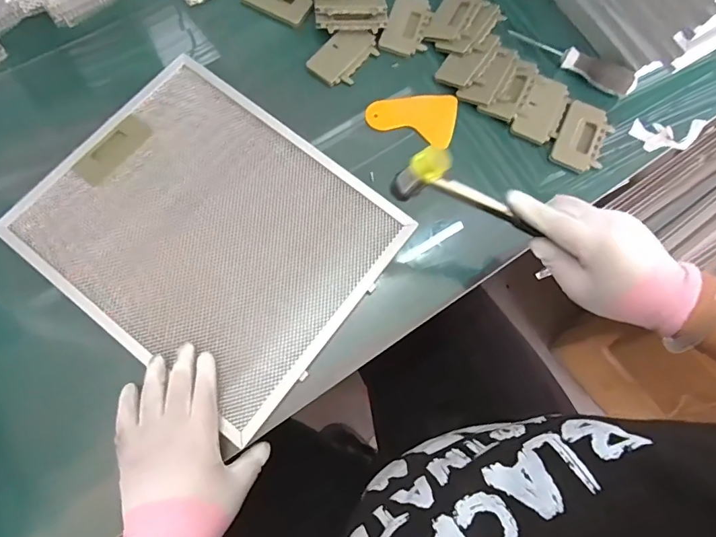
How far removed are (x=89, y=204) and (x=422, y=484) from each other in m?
0.410

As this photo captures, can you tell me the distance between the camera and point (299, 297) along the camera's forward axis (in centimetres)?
47.4

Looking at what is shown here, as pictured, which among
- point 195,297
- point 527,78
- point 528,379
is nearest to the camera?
point 195,297

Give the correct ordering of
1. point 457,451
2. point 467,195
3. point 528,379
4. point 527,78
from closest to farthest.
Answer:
point 457,451 → point 467,195 → point 527,78 → point 528,379

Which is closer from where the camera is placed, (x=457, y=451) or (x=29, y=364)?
(x=457, y=451)

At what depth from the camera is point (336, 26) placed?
1.778 ft

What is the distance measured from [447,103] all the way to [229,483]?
456 mm

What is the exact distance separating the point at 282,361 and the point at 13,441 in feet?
1.133

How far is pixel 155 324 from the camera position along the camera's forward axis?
442mm

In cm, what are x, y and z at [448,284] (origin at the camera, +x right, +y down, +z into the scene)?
(11.6, 2.1, 60.1)

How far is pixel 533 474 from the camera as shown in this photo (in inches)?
10.26

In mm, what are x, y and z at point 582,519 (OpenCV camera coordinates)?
(114, 127, 239)

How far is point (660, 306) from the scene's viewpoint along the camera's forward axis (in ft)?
1.265

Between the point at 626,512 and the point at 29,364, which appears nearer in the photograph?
the point at 626,512

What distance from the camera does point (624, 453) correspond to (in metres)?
0.248

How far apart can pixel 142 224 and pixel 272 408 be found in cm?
22.7

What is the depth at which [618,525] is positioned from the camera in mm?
231

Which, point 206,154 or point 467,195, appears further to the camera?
point 206,154

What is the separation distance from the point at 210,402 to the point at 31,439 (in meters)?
0.306

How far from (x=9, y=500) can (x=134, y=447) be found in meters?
0.223

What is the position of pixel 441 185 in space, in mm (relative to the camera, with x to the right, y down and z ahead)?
(68, -69, 385)

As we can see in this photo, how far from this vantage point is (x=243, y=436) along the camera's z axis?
1.377ft

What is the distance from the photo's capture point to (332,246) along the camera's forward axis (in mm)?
489
